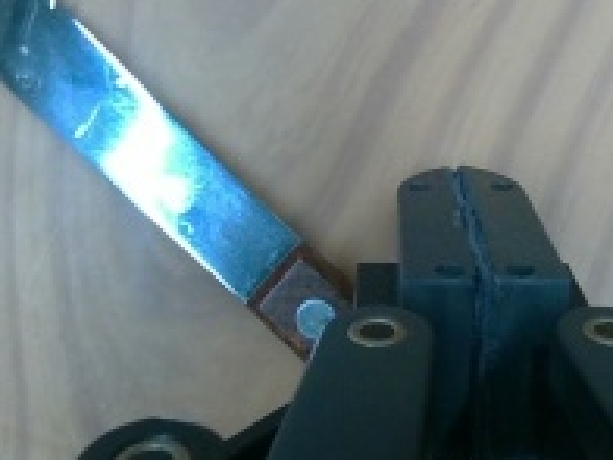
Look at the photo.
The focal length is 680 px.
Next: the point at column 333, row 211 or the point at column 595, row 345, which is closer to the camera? point at column 595, row 345
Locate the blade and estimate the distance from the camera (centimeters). column 120, row 145, 11.7 centimetres
